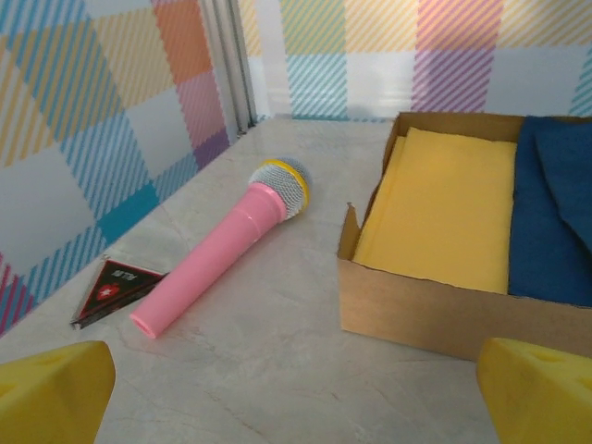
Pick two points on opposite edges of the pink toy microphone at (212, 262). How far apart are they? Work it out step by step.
Physical size ≈ 16.7 cm
Edges: (147, 334), (302, 165)
Apparent size = √((302 - 147)² + (334 - 165)²) = 229 px
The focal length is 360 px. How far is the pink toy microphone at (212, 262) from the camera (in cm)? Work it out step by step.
Distance from the camera = focal length × physical size / apparent size = 360 × 16.7 / 229 = 26.3 cm
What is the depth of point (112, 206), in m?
0.394
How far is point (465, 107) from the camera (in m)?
0.455
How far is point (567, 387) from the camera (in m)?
0.066
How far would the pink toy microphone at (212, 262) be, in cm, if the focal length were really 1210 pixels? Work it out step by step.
Distance from the camera = focal length × physical size / apparent size = 1210 × 16.7 / 229 = 88.2 cm
